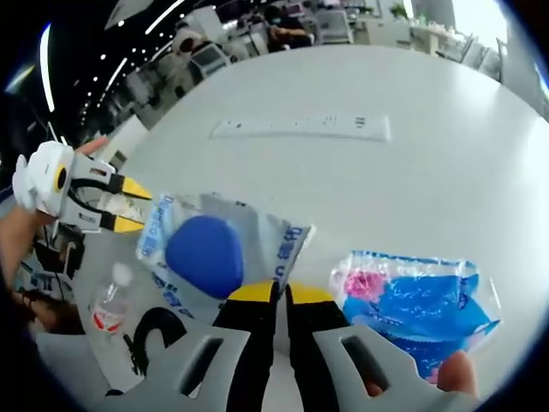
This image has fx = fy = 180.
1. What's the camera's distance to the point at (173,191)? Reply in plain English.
Roughly 10.4 in from the viewpoint.
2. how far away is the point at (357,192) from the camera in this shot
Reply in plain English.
The depth is 6.5 in.
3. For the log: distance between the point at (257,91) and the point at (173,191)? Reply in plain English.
Straight line: 11.5 in.
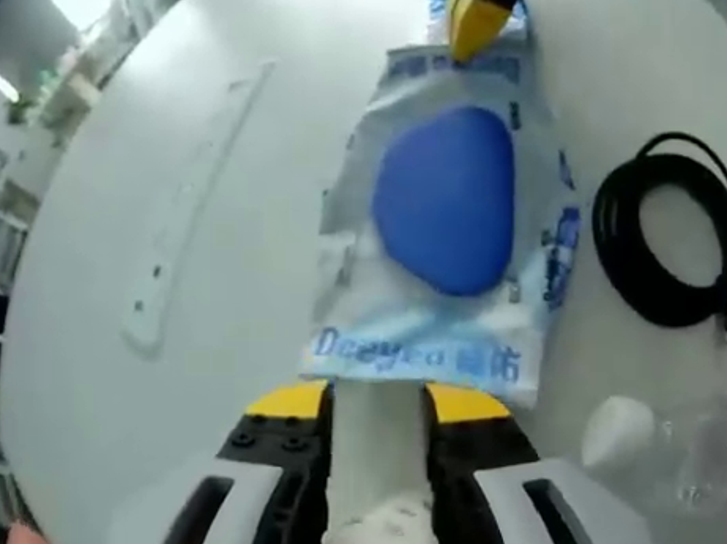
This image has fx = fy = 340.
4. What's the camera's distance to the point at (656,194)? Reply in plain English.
Roughly 5.2 in from the viewpoint.
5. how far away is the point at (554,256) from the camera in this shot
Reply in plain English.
The depth is 5.5 in.
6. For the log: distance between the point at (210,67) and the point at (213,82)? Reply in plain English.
Straight line: 2.0 in.
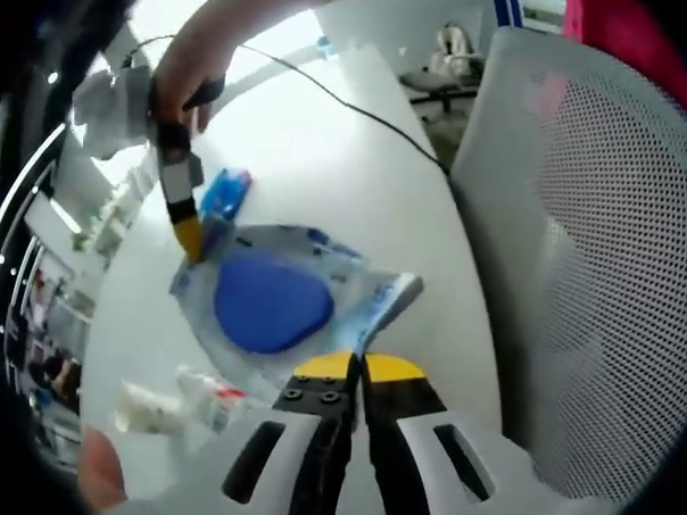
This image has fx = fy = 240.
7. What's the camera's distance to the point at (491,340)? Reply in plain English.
Roughly 6.0 in from the viewpoint.
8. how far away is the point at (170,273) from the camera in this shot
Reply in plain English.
The depth is 14.5 in.
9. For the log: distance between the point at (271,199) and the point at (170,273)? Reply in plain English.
Straight line: 9.8 in.
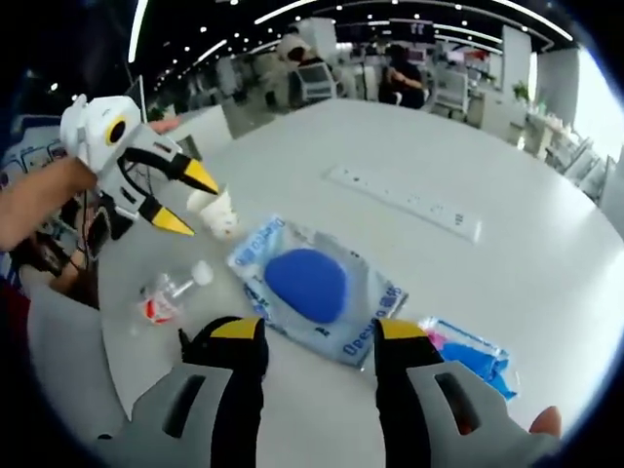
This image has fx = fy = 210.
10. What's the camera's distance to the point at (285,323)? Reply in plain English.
Roughly 8.2 in from the viewpoint.
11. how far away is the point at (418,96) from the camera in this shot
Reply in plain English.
The depth is 65.4 in.
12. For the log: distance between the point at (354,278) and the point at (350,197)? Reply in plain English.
Straight line: 6.3 in.
